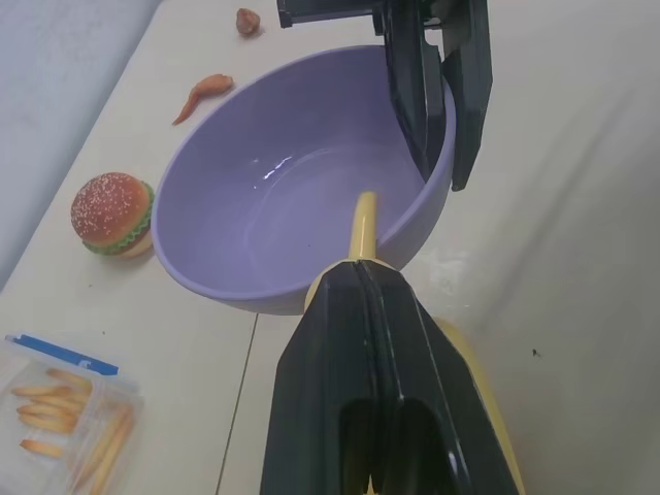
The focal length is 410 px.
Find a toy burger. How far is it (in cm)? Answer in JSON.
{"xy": [111, 216], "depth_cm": 36.0}
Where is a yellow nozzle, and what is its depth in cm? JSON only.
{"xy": [362, 221], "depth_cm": 11.5}
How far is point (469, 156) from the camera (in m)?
0.135
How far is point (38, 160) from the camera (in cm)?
53.4
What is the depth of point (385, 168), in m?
0.188
